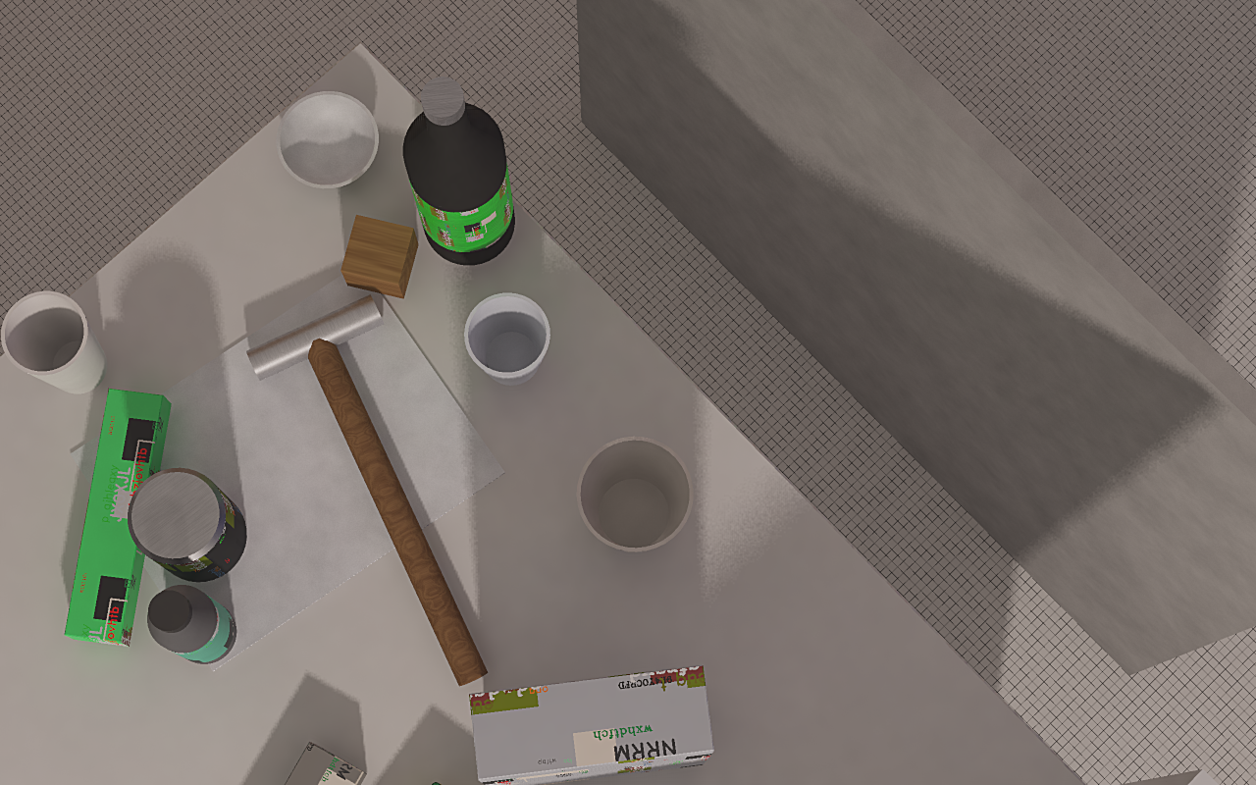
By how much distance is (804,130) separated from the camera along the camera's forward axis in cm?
199.1

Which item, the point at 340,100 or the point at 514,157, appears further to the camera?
the point at 514,157

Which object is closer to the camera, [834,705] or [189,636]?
[189,636]

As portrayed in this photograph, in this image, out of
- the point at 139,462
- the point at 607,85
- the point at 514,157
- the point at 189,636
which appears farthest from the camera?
the point at 514,157

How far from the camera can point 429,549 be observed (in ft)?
5.815

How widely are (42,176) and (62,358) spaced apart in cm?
85.3

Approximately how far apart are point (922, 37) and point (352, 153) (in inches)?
39.77

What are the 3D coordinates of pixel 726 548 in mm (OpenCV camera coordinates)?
(79, 125, 1794)

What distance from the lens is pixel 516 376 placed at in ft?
5.747

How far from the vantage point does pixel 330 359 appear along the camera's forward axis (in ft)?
5.895

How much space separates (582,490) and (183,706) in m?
0.363

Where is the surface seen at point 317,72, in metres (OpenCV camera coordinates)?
(-0.367, -0.378, 2.641)

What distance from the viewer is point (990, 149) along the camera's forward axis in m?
1.702

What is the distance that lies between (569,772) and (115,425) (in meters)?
0.470

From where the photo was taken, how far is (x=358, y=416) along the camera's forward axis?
1.788 m

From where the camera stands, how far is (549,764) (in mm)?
1556

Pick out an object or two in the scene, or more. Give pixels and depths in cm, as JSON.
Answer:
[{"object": "bottle", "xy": [459, 176], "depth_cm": 164.2}, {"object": "box", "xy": [592, 727], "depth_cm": 156.2}]

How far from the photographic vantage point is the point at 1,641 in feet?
5.822
